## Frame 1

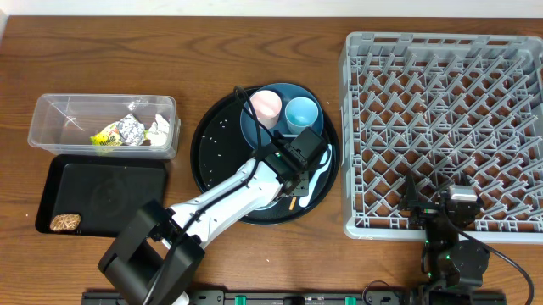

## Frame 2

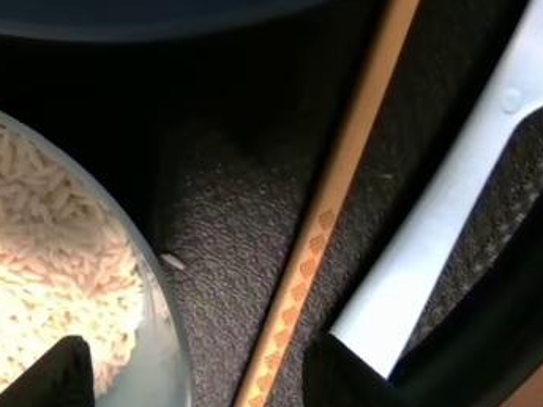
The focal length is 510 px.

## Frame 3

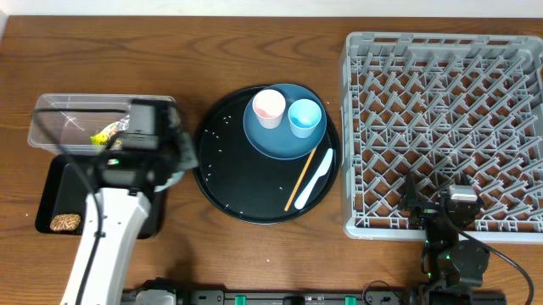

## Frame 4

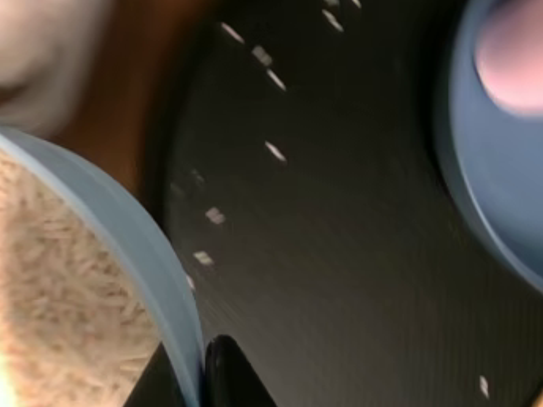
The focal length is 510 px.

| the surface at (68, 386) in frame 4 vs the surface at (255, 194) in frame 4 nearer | surface at (68, 386) in frame 4 |
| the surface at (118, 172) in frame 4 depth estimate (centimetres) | 25 |
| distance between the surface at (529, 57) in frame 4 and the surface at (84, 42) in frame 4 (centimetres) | 21 |
